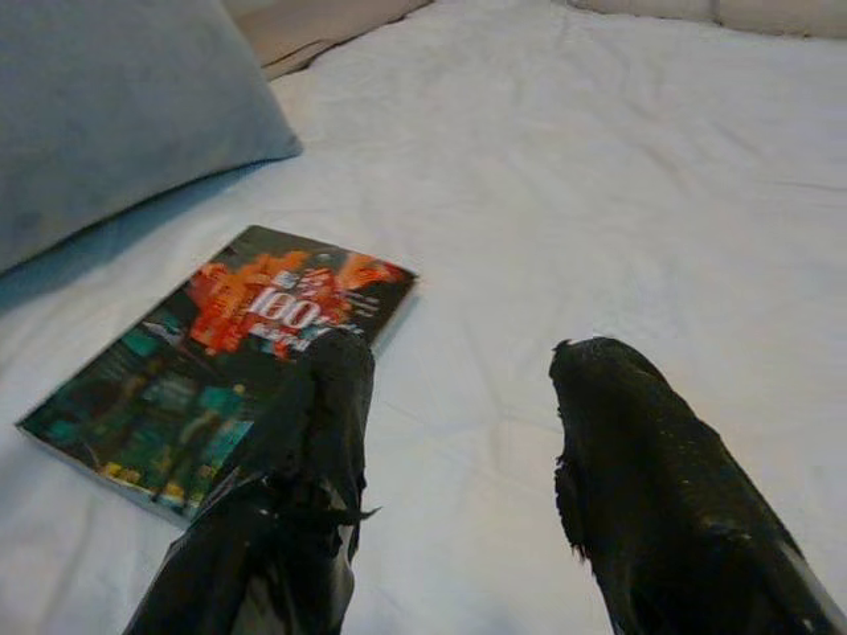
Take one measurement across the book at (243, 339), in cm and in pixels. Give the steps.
Real size ≈ 19.8 cm
Endpoints: (97, 477), (341, 249)
Size in pixels = √((341 − 97)² + (477 − 249)²) = 334 px
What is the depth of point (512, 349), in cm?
34.4
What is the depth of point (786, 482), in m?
0.286
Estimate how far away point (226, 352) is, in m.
0.314
